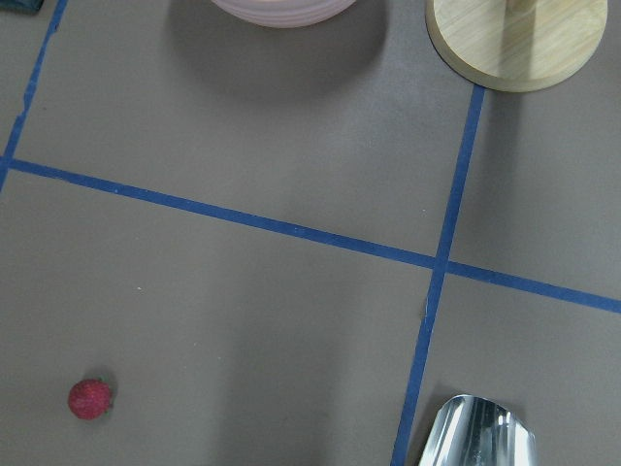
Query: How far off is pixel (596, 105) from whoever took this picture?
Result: 0.372 m
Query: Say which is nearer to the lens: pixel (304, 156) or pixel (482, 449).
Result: Pixel (482, 449)
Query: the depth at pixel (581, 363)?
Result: 0.345 m
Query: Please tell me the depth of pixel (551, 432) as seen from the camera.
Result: 0.339 m
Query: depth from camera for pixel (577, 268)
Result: 0.355 m
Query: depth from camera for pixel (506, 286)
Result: 0.357 m
